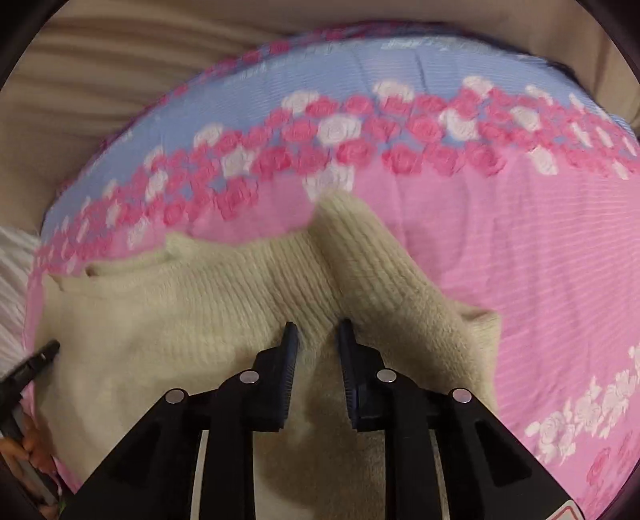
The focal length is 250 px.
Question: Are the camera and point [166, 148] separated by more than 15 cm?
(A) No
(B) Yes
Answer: B

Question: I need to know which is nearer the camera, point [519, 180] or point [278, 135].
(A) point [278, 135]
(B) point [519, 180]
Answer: B

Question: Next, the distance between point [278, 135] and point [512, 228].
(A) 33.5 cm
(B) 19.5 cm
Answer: B

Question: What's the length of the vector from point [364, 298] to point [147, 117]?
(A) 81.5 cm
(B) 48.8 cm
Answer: B

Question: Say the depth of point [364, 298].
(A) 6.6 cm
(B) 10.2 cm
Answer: B

